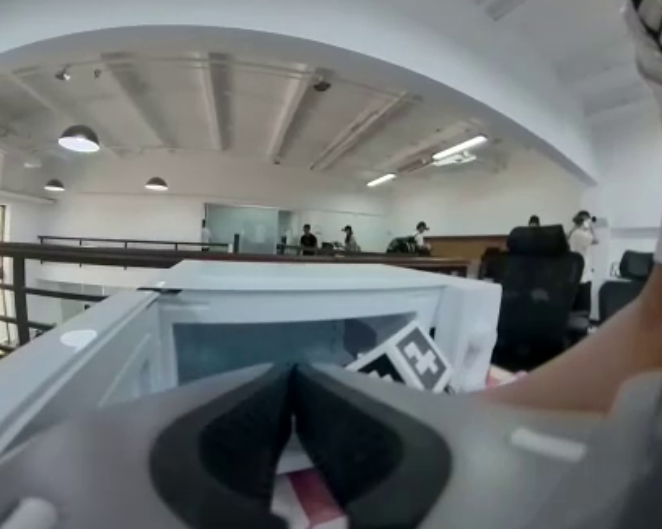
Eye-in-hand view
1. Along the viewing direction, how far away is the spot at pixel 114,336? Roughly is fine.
Looks like 4 in.
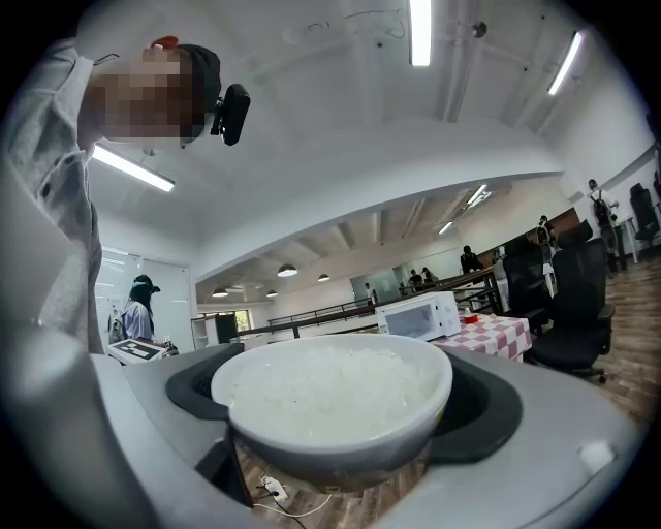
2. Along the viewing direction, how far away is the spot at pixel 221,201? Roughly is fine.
Looks like 104 in.
